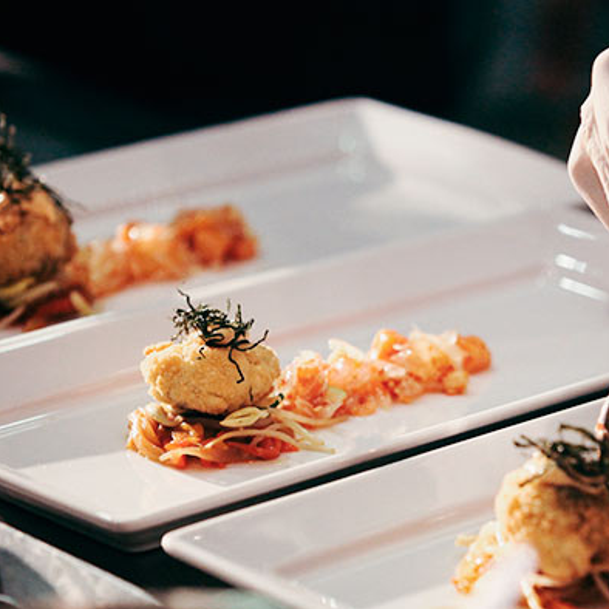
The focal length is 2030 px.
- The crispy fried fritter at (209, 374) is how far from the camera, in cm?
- 86.5 cm, roughly.
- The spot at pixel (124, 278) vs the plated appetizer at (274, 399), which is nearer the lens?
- Pretty sure it's the plated appetizer at (274, 399).
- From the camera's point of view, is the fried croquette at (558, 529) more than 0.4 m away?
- yes
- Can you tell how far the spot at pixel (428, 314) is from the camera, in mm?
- Roughly 1027 mm.
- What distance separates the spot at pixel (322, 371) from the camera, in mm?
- The spot at pixel (322, 371) sits about 912 mm away.
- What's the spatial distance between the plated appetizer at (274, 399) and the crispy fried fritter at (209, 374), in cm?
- They're about 3.1 cm apart.
